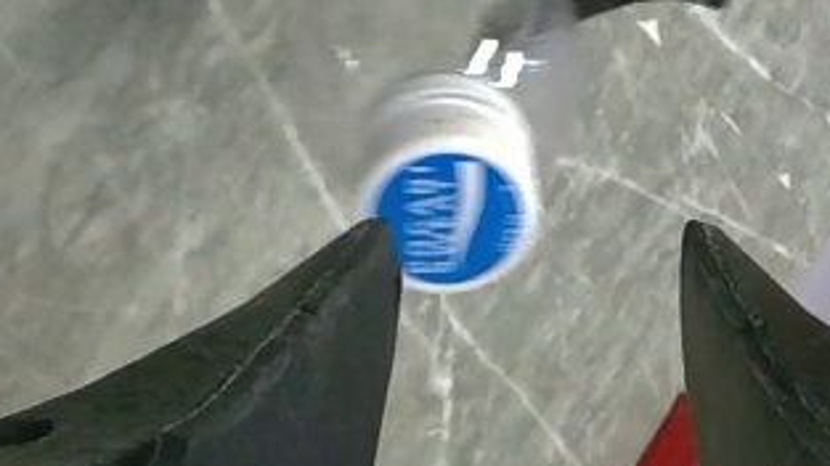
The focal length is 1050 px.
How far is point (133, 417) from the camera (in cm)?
8.0
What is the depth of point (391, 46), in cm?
19.2
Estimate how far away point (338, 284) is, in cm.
11.5
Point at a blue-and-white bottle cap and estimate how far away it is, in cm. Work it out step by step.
Location: (449, 144)
Edges: (450, 75), (450, 292)
Apparent span = 292 - 75 = 217 px
Real span ~ 3.6 cm
Depth = focal length * real span / apparent span = 1050 * 3.6 / 217 = 17.4 cm
